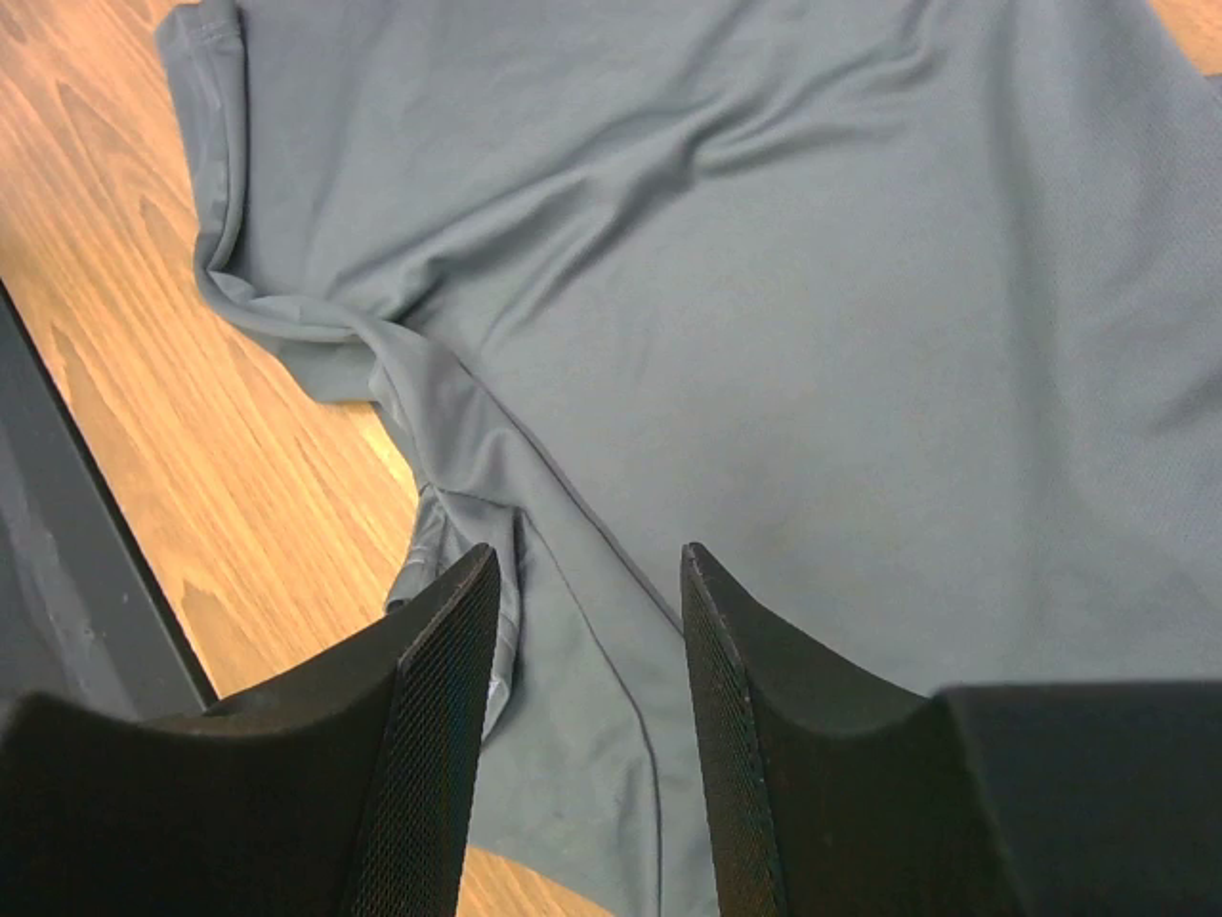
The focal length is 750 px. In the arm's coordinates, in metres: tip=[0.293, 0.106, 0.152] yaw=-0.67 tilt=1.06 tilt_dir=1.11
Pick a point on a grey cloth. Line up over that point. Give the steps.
Grey cloth: pixel (833, 291)
Where the gripper would land: (728, 567)
Error right in the image ≈ 0.044 m
Error up in the image ≈ 0.100 m
Image right, in the arm's axes = (cos(yaw), sin(yaw)) = (cos(-0.67), sin(-0.67)) = (0.784, -0.621)
Image up, in the arm's axes = (-sin(yaw), cos(yaw)) = (0.621, 0.784)
Move = error right · image right + error up · image up = 0.044 · (0.784, -0.621) + 0.100 · (0.621, 0.784) = (0.097, 0.051) m
Target = tip + move = (0.293, 0.106) + (0.097, 0.051) = (0.390, 0.157) m
Length of the move = √(0.097² + 0.051²) = 0.110 m
Lined up before moving (within 0.02 m)? 0.110 ≥ 0.02, so no
